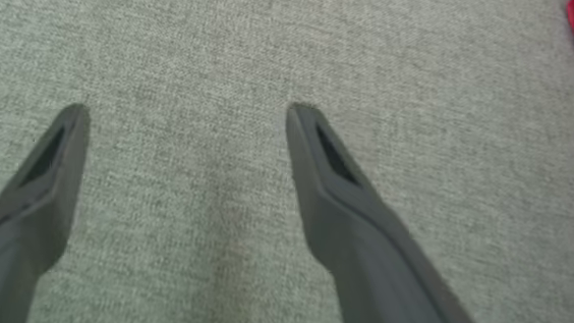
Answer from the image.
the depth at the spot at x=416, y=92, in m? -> Maybe 0.169 meters.
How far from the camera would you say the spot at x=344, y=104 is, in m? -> 0.158 meters from the camera.
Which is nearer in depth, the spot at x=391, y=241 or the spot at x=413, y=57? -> the spot at x=391, y=241
